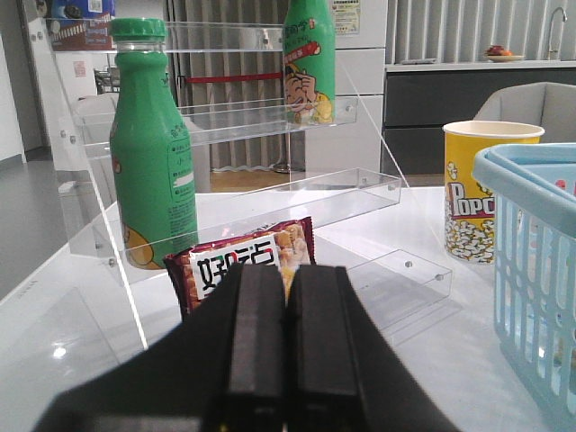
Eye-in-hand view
- the surface at (x=456, y=403) z distance from camera: 14.3 inches
- the surface at (x=146, y=228) z distance from camera: 14.6 inches
- the surface at (x=253, y=47) z distance from camera: 23.5 inches
- the surface at (x=499, y=394) z distance from camera: 14.6 inches
- the surface at (x=280, y=348) z distance from camera: 3.2 inches
- the surface at (x=203, y=317) z distance from camera: 3.4 inches
